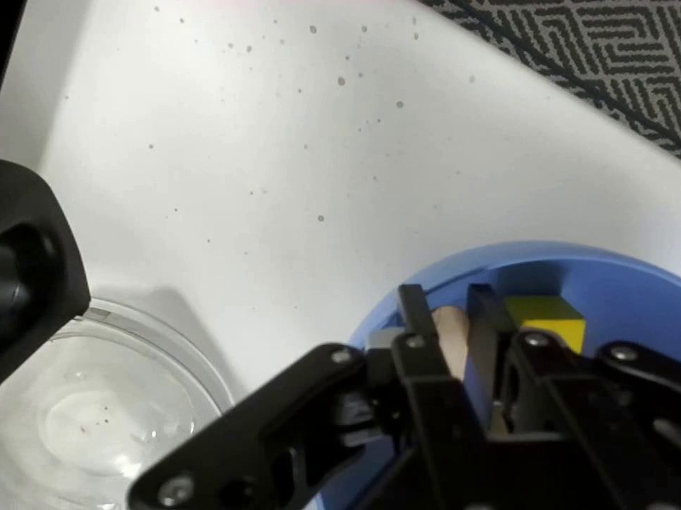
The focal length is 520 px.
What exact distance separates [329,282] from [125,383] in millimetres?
110

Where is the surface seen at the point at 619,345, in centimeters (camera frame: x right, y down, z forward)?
(6.5, 2.1, 12.0)

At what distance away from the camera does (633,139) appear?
222 millimetres

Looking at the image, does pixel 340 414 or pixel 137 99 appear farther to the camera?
pixel 137 99

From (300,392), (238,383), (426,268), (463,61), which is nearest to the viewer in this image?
(300,392)

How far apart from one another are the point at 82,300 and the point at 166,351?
0.047 m

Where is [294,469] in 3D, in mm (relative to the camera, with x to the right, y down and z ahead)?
(-9, 41, 100)

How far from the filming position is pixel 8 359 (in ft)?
0.567

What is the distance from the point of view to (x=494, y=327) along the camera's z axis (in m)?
0.136

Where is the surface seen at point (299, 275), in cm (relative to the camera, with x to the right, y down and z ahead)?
(-1.9, 0.9, 23.9)

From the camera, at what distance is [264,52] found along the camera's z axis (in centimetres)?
20.8

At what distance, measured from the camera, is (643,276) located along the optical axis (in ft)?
0.610

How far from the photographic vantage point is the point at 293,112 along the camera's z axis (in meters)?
0.216

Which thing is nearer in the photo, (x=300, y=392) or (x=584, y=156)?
(x=300, y=392)

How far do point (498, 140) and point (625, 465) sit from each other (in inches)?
6.48

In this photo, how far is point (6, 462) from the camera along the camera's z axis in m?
0.262

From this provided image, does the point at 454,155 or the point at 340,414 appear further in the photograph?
the point at 454,155

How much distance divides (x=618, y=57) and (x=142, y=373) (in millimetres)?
1172

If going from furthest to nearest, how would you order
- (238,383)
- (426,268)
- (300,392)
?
(238,383) → (426,268) → (300,392)

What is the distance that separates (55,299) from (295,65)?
0.129 meters

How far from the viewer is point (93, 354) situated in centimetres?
24.5

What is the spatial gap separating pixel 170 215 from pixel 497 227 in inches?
5.69

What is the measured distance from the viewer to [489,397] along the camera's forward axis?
14.1 cm
